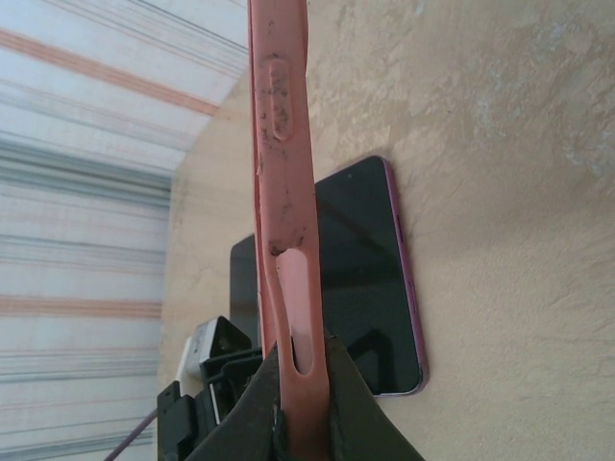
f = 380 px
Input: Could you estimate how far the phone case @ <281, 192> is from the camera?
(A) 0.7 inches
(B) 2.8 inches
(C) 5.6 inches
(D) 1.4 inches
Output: (B) 2.8 inches
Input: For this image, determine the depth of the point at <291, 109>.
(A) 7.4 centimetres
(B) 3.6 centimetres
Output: (A) 7.4 centimetres
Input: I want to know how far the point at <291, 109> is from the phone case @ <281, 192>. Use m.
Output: 0.017 metres
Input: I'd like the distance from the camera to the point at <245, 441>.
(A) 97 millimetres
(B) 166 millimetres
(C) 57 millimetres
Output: (C) 57 millimetres
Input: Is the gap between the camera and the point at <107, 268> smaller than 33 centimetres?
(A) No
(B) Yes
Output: (A) No
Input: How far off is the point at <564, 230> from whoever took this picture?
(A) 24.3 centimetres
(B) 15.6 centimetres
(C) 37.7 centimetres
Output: (B) 15.6 centimetres
